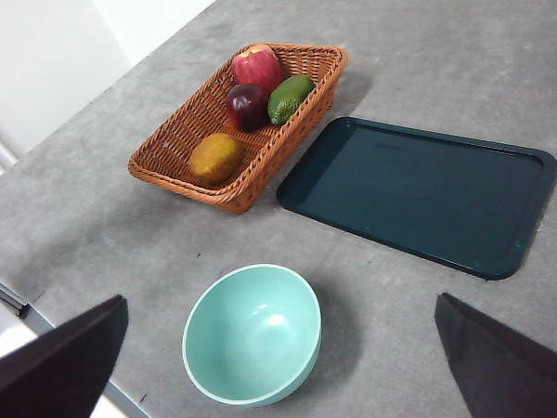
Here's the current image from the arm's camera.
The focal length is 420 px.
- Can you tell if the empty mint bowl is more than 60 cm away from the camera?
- Nope.
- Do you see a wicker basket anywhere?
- Yep.
